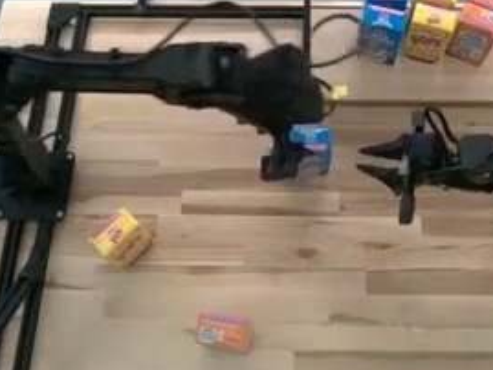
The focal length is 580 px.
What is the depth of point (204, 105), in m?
0.709
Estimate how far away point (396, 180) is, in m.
0.893
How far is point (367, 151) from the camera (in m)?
0.946
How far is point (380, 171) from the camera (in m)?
0.922
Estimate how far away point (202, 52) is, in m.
0.705
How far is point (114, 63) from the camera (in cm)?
68.1
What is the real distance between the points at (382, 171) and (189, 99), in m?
0.368
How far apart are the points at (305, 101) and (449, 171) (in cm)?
27.1
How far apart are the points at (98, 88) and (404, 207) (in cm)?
47.1
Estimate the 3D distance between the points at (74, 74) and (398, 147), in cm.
50.5
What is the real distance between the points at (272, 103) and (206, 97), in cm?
11.9
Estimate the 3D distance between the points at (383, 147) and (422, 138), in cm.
9.0
